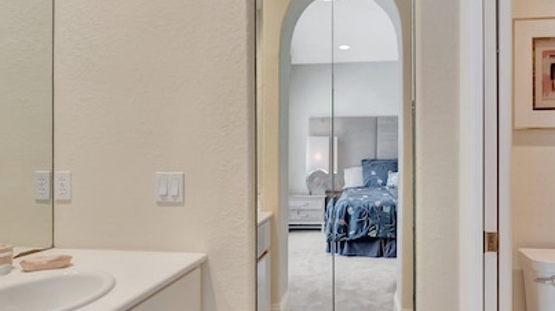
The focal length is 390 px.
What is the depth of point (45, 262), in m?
1.362
